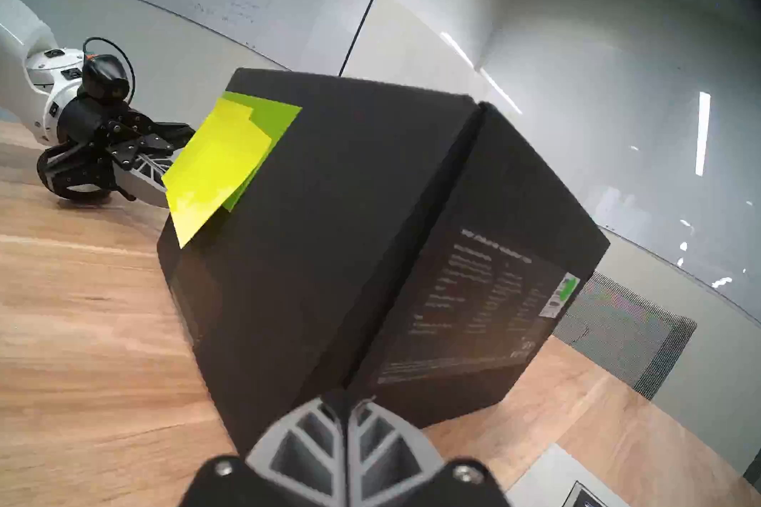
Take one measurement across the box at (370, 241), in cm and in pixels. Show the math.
Physical size ≈ 25.7 cm
Endpoints: (164, 273), (583, 210)
Apparent size = √((583 - 164)² + (273 - 210)²) = 424 px
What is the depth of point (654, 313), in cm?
63.3
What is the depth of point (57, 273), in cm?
19.0
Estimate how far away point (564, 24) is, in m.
2.109
